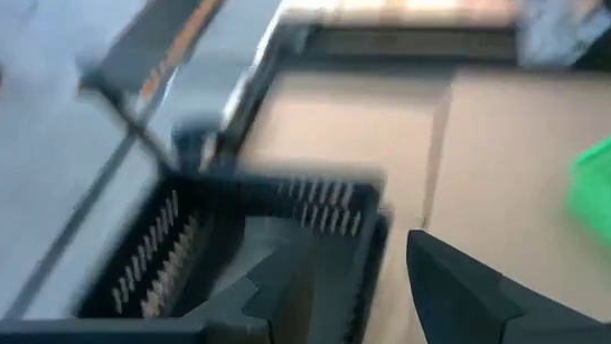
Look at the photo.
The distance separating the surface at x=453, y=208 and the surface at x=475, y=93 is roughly 175 mm.
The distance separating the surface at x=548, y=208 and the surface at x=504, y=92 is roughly 169 mm.
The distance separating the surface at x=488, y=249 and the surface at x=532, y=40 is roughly 273 mm.
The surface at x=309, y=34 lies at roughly 600 mm from the camera.
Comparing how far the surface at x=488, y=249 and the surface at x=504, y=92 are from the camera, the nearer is the surface at x=488, y=249.
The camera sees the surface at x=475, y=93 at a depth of 435 mm.
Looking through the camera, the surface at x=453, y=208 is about 340 mm away.
